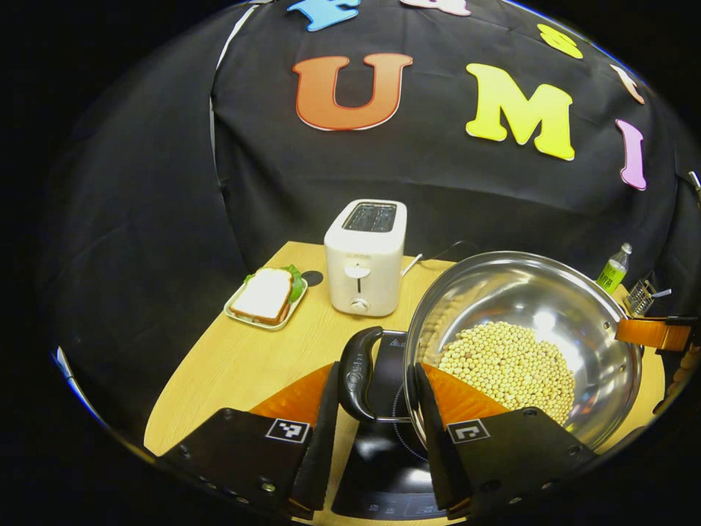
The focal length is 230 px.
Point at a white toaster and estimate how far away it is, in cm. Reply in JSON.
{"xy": [366, 234], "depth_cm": 31.4}
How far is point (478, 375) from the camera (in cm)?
17.2
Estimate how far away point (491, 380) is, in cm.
16.8
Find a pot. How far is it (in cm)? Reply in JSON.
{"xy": [515, 287], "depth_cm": 22.5}
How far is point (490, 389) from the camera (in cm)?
16.0
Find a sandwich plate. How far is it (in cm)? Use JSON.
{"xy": [272, 327], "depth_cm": 31.6}
